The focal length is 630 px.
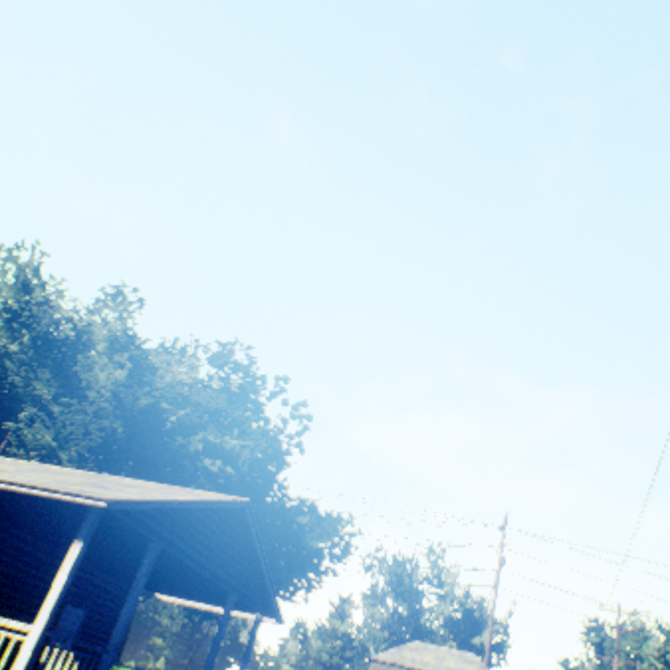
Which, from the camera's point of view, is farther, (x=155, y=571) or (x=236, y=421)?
(x=236, y=421)

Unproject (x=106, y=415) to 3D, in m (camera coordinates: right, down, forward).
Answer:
(-22.05, 8.52, 63.89)

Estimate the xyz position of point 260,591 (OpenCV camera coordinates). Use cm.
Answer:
(-236, 862, 2047)

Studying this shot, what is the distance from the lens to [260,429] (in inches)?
2573

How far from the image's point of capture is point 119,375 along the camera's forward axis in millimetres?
62034

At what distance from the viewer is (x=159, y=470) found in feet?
206

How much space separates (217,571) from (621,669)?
73292mm

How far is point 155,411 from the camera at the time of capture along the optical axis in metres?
65.9

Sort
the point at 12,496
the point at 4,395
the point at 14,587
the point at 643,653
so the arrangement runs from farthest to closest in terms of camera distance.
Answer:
the point at 643,653 → the point at 4,395 → the point at 14,587 → the point at 12,496

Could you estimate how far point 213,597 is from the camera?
66.7ft

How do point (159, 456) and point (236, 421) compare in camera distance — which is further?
point (236, 421)

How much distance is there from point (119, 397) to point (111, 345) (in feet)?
22.9

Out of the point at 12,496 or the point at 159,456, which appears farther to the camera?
the point at 159,456

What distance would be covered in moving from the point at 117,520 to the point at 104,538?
267 centimetres

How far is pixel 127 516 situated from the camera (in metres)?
14.0

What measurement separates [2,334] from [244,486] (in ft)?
91.0

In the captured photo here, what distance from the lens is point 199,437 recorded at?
61.7 meters

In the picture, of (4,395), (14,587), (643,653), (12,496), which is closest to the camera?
(12,496)

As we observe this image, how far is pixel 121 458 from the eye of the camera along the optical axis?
210 feet

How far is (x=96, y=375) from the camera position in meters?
62.4

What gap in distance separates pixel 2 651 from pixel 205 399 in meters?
48.7

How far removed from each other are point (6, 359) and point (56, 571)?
170 feet

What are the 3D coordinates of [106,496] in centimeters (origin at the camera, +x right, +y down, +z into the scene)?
(-451, 336, 1291)
